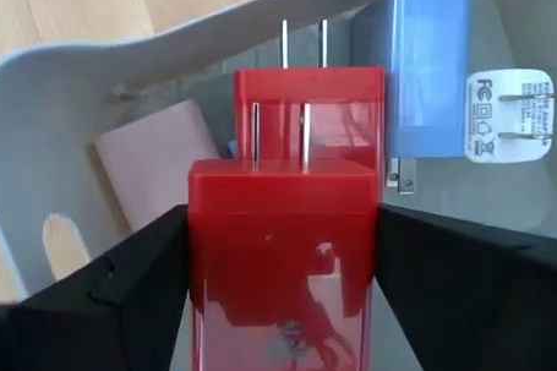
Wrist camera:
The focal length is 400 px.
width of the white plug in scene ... 28 millimeters
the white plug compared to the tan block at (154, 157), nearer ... the white plug
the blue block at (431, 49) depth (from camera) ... 127 millimeters
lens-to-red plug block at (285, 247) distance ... 92 millimeters
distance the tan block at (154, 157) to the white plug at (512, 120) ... 124 millimeters
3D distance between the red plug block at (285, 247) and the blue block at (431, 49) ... 82 millimeters
